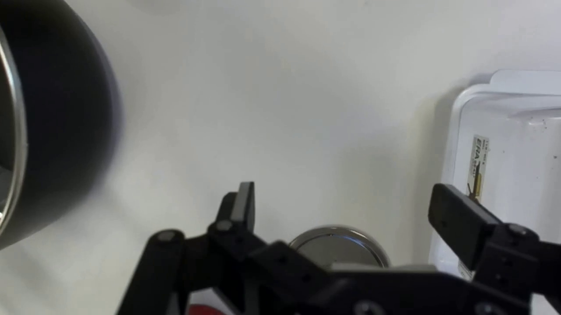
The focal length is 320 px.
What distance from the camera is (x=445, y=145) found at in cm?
26.7

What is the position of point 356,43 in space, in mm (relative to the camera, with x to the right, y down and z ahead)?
(63, -98, 272)

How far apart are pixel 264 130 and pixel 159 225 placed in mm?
137

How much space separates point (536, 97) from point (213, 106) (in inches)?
10.36

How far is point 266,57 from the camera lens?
28.4 cm

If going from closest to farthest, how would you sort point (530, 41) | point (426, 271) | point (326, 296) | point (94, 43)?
point (326, 296), point (426, 271), point (530, 41), point (94, 43)

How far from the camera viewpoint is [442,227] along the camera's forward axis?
5.93 inches

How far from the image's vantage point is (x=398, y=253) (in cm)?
28.0

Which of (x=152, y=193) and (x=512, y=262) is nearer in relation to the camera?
(x=512, y=262)

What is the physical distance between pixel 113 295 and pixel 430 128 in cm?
34.7

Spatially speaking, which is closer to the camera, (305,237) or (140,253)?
(305,237)

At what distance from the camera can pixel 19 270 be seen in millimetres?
343

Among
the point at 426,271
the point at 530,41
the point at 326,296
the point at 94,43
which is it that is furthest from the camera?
the point at 94,43

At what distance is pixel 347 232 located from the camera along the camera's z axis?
0.286 m

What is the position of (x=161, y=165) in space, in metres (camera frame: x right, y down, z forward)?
(-0.112, 0.006, 0.299)

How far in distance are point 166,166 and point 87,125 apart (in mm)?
72

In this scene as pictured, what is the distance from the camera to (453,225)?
14.1 centimetres

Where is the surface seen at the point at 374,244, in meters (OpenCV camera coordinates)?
(0.082, 0.076, 0.284)

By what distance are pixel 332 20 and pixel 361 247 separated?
199 millimetres

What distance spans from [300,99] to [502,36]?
16.7cm

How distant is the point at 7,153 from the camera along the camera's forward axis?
320 mm

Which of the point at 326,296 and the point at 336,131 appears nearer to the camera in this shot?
the point at 326,296

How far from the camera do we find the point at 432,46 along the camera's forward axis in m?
0.265
